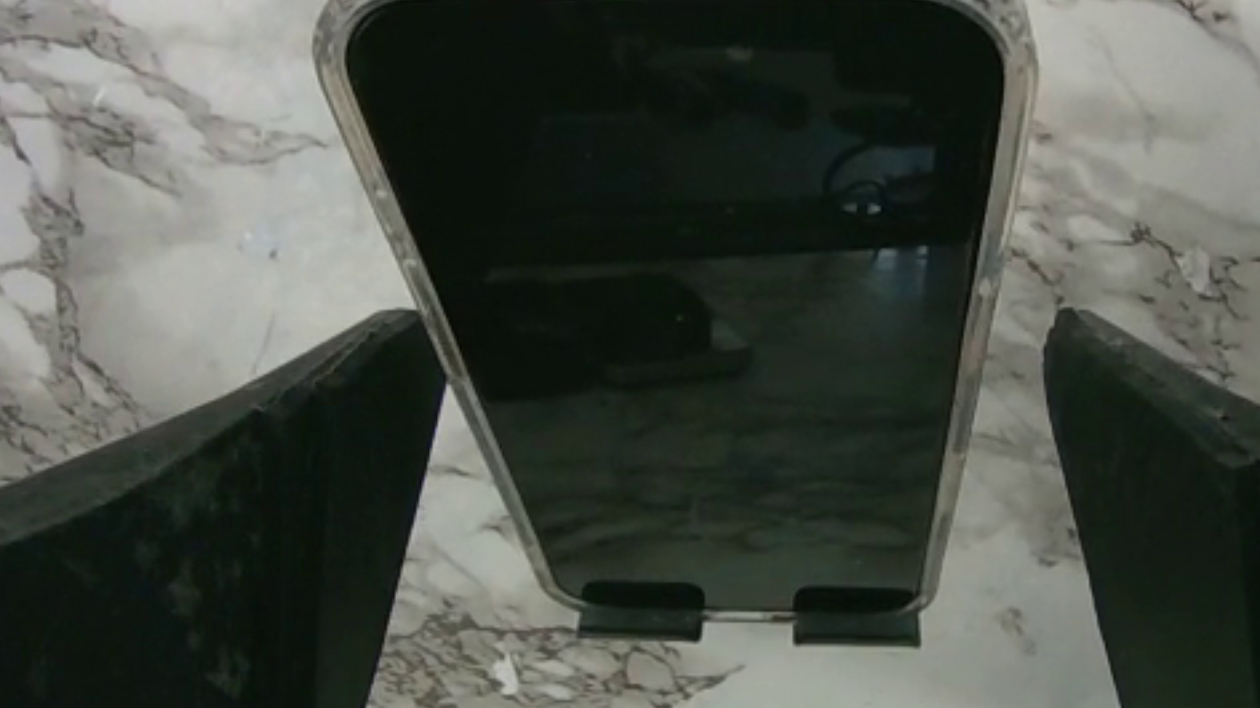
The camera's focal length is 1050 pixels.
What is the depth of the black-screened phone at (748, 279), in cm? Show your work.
Real size ≈ 7.5 cm
Edges: (404, 272), (997, 285)
Size in the image = √((997 − 404)² + (285 − 272)²) = 593 px
Depth = focal length × real size ÷ size in the image = 1050 × 7.5 ÷ 593 = 13.3 cm
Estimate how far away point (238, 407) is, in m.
0.104
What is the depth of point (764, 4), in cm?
10.2
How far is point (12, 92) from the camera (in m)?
0.289
